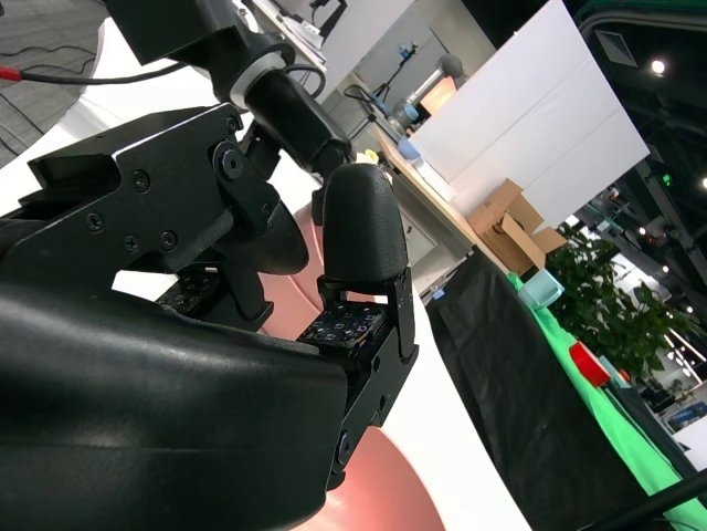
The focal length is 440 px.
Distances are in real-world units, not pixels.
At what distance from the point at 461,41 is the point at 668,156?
7.294 feet

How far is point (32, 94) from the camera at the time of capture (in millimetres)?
1399

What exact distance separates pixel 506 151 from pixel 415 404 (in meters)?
1.844

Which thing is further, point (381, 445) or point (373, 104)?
point (373, 104)

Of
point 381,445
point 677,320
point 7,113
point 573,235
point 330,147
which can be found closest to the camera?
point 381,445

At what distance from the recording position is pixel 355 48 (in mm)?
2794

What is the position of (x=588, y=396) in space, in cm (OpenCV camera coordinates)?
(43.7, 24.2, 81.5)

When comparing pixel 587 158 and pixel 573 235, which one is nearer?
pixel 587 158

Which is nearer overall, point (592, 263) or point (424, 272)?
point (424, 272)

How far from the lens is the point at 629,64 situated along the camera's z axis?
3.412 metres

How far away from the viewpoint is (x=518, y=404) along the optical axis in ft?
2.897

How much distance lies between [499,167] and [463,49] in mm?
2358

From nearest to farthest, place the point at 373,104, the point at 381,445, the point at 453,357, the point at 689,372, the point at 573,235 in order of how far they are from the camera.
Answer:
the point at 381,445, the point at 453,357, the point at 373,104, the point at 573,235, the point at 689,372

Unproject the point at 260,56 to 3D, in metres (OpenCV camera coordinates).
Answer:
(-0.066, -0.144, 0.296)

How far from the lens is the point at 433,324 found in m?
1.117

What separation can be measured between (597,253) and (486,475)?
3.494 metres

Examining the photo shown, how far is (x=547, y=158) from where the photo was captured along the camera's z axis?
2.108m

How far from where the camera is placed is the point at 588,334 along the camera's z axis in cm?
339.0

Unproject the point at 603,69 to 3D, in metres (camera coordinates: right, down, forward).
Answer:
(2.119, -1.706, 3.696)

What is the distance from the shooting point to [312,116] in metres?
0.304

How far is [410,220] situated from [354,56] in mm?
1510

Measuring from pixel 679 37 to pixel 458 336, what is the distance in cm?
318.6

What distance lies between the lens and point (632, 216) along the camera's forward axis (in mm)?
4311
